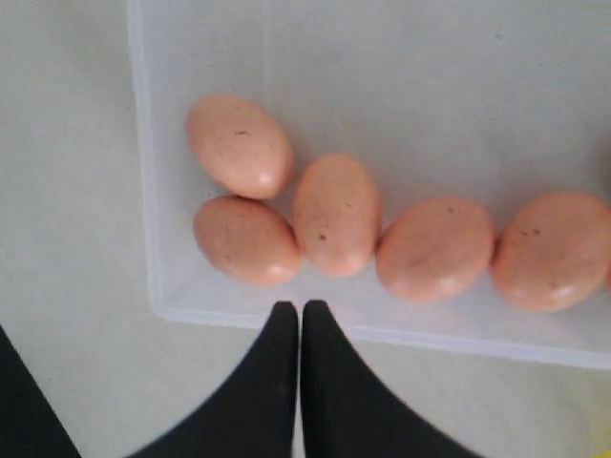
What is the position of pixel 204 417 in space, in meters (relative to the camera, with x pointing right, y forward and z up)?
(-0.015, 0.069, -0.030)

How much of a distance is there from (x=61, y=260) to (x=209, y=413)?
257 mm

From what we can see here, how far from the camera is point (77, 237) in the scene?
28.5 centimetres

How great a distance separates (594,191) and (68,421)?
1.091 ft

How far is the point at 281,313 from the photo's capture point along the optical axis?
4.23 inches

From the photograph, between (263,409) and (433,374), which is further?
(433,374)

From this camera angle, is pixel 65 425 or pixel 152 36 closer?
pixel 152 36

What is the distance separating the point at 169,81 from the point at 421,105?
0.447ft

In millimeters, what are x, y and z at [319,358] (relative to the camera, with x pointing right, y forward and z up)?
(3, 89, -28)

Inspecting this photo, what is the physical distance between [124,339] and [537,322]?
23.3cm

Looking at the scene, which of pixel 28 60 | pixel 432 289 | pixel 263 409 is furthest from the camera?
pixel 28 60

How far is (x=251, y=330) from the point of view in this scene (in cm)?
27.1

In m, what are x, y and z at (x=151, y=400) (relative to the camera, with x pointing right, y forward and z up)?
(-0.093, 0.288, -0.116)

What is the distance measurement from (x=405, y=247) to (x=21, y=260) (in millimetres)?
238

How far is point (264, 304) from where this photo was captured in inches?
10.51

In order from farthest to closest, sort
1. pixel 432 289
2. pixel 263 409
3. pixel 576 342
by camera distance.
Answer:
pixel 576 342
pixel 432 289
pixel 263 409

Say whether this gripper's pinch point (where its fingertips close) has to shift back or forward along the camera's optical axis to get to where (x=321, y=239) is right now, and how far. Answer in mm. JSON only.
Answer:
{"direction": "forward", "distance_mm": 90}

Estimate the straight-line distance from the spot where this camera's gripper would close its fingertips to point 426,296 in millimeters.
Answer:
102

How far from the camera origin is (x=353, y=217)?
0.206 m

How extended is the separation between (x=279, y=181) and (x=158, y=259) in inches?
4.01

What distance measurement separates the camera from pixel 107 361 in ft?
0.960

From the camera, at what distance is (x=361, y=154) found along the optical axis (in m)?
0.246

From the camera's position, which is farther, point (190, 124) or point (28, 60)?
point (28, 60)

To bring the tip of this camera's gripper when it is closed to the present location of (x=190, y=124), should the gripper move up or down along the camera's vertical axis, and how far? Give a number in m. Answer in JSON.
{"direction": "up", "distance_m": 0.071}

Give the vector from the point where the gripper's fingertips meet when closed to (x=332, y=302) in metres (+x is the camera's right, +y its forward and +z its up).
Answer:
(0.016, 0.139, -0.020)

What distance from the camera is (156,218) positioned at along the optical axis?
27.3 cm

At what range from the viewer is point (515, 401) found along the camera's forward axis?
0.809ft
